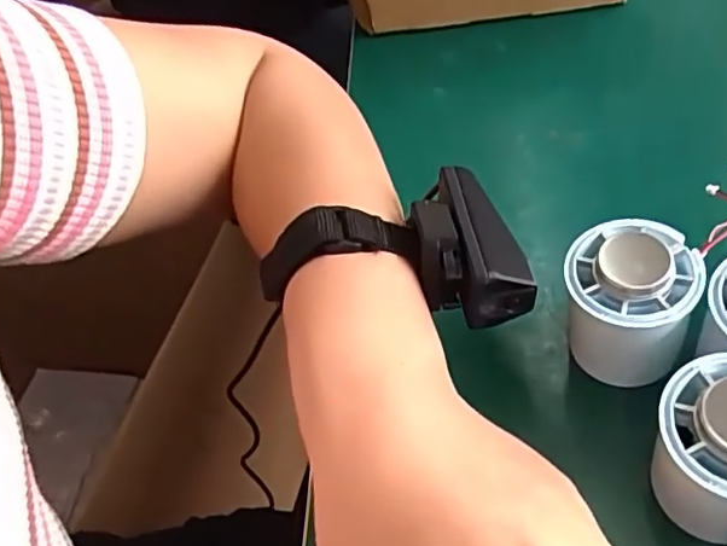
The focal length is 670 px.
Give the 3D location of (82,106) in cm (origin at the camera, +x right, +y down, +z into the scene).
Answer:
(-10.0, -6.1, 27.8)

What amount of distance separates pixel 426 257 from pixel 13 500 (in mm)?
161

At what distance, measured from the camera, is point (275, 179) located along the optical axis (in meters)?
0.34

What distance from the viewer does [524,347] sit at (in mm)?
305

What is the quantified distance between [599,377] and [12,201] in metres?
0.24

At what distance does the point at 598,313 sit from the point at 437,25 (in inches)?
11.97

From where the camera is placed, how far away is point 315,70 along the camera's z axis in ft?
1.23

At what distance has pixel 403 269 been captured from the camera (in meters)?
0.27

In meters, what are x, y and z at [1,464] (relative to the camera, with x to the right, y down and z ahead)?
(-0.112, 0.062, 0.238)

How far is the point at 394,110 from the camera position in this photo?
0.46 metres

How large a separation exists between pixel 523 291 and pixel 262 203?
0.477ft

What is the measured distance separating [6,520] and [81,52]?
0.556 ft

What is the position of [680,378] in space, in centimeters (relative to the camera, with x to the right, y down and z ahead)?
(11.5, 3.8, 22.2)

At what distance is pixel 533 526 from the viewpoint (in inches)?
7.04

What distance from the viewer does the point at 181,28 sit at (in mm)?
351

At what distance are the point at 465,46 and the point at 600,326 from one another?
0.28m

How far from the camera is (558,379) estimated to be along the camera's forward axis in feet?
0.96

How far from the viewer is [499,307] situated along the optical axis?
0.866ft
